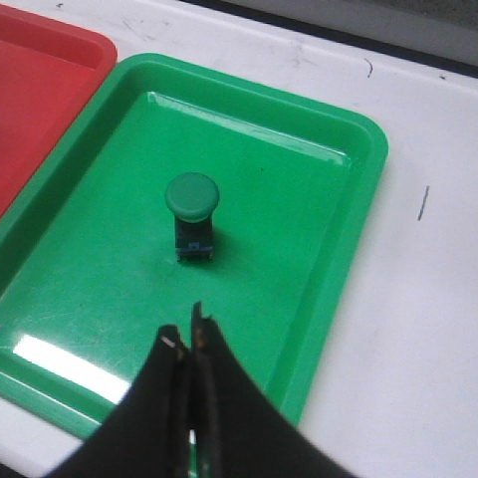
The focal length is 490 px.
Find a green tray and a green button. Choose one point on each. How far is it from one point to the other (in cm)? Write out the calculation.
Green tray: at (51, 316), depth ≈ 37.4 cm
Green button: at (190, 193), depth ≈ 33.7 cm
Difference in the image plane ≈ 13.9 cm
Depth difference = 37.4 - 33.7 = 3.7 cm
Total distance = √(difference in the image plane² + depth difference²) = √(13.9² + 3.7²) = 14.4 cm
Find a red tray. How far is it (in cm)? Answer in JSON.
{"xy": [20, 72], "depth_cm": 50.7}
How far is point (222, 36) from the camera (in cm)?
53.1
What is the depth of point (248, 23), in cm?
54.1
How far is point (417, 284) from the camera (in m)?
0.380
